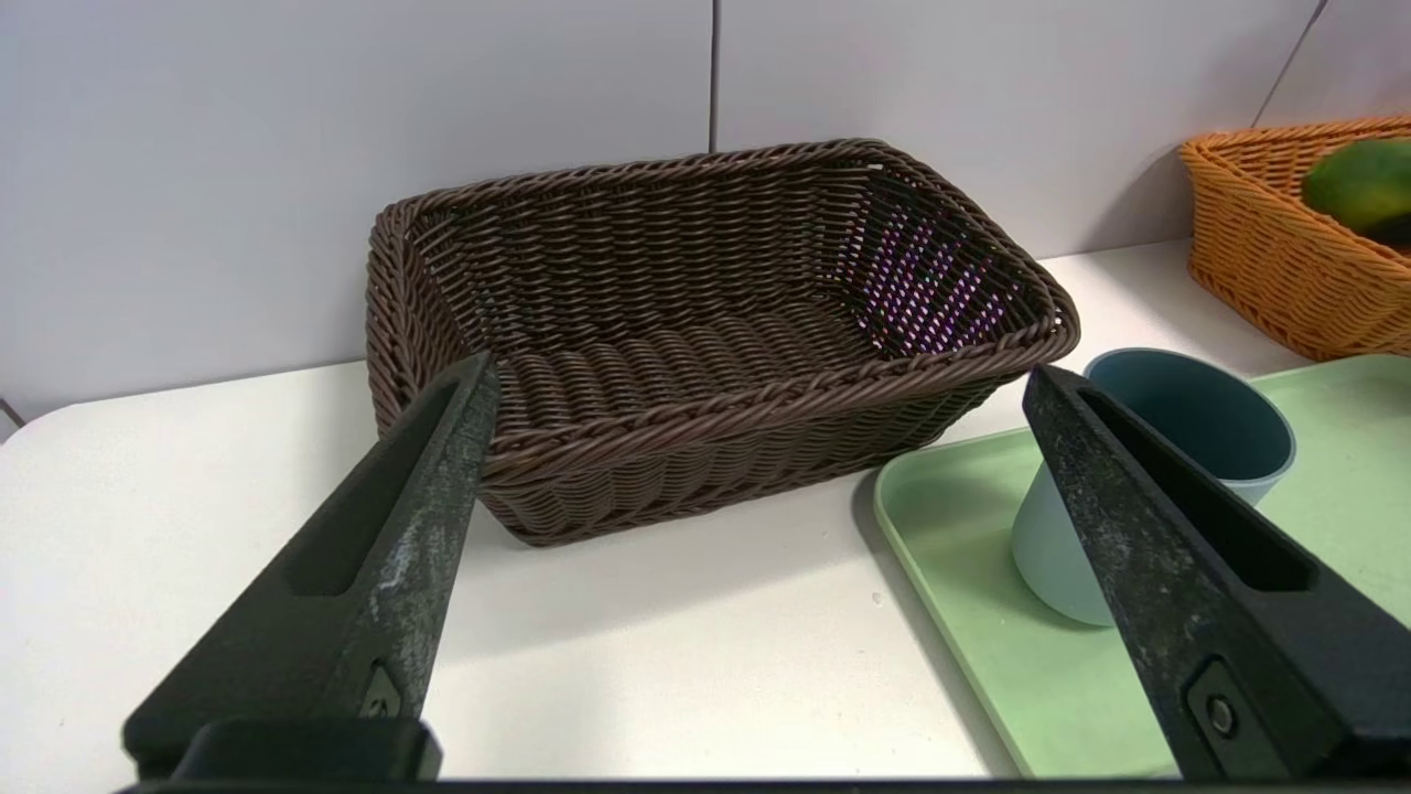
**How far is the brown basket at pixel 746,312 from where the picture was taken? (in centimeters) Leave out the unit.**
45.0

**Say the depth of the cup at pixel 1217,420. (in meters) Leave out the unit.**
0.272

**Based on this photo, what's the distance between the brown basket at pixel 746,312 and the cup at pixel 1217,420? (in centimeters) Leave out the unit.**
25.5

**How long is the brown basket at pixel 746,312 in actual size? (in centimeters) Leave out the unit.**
29.3

